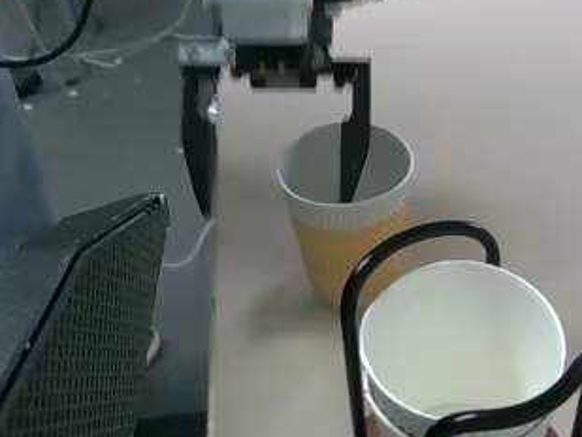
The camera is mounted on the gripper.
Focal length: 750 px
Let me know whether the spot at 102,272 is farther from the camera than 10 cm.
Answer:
No.
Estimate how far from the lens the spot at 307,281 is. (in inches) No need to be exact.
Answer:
17 in.
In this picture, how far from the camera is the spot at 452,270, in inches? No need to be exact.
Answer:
11 in.
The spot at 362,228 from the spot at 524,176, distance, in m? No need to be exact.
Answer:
0.17 m.
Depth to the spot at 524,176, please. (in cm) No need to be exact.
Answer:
48 cm.
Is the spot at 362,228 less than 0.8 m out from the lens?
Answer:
Yes.
